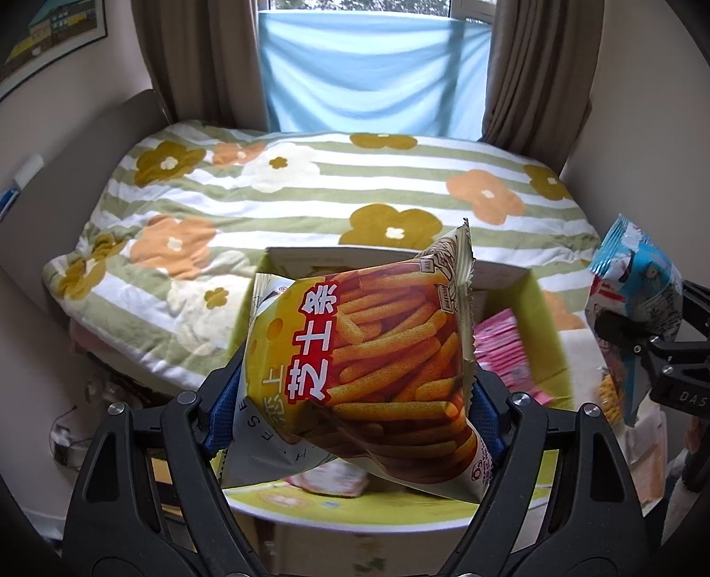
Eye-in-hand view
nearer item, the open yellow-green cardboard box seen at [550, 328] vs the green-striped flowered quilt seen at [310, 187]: open yellow-green cardboard box
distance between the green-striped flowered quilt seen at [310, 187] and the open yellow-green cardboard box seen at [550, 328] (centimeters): 80.3
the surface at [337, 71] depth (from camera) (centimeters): 107.6
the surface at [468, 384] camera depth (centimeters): 7.4
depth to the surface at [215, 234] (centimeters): 72.3
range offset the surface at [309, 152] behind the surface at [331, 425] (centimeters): 90.6
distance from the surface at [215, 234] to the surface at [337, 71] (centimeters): 99.6
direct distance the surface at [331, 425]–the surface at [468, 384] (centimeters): 4.3
